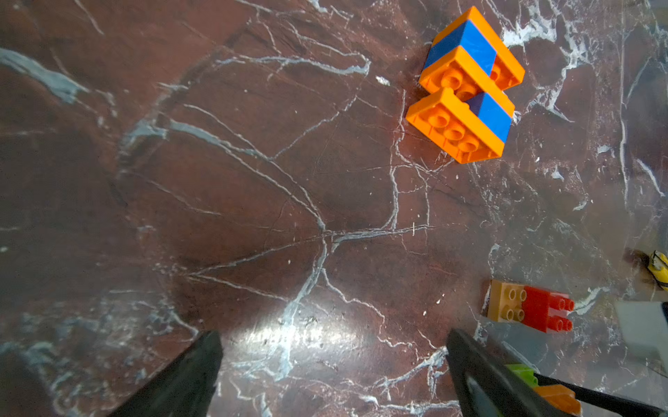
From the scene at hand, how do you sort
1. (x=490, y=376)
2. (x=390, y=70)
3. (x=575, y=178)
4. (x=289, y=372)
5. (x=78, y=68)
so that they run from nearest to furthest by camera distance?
(x=490, y=376)
(x=78, y=68)
(x=289, y=372)
(x=390, y=70)
(x=575, y=178)

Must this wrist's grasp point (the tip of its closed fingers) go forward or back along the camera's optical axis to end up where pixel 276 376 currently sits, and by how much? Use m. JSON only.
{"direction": "forward", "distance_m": 0.037}

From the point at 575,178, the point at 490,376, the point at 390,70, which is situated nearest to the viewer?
the point at 490,376

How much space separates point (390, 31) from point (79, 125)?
7.05 inches

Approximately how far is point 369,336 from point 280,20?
0.620 feet

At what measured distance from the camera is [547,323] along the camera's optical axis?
0.194 meters

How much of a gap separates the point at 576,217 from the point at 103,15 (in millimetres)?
424

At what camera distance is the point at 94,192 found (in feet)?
0.328

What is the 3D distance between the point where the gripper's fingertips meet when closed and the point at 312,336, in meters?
0.052

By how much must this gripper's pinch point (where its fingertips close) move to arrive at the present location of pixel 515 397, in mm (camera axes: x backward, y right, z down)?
(34, 48, -4)

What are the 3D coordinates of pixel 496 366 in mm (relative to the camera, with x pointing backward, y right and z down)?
(-71, 50, 45)

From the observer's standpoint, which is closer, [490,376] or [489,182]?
[490,376]

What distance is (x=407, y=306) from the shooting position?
6.68 inches

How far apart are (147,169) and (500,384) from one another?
152 millimetres

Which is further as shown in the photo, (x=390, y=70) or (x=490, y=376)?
(x=390, y=70)

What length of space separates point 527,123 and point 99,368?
34.8 cm

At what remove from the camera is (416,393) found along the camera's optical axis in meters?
0.174

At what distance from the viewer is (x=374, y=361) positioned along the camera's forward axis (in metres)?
0.159

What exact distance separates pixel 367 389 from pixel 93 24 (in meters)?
0.233

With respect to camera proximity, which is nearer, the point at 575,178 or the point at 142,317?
the point at 142,317

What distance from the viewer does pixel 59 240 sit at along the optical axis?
96 mm

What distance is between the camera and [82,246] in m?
0.099

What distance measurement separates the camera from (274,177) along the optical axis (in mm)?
130

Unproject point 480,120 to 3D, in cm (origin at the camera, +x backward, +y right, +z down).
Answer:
(-15.1, 9.6, -5.3)

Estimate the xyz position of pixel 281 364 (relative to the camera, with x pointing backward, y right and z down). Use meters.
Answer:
(-0.133, -0.029, 0.084)

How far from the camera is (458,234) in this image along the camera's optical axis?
0.190m

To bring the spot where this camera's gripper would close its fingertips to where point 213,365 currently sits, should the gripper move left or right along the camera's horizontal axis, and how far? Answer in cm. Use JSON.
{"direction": "left", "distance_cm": 4.6}
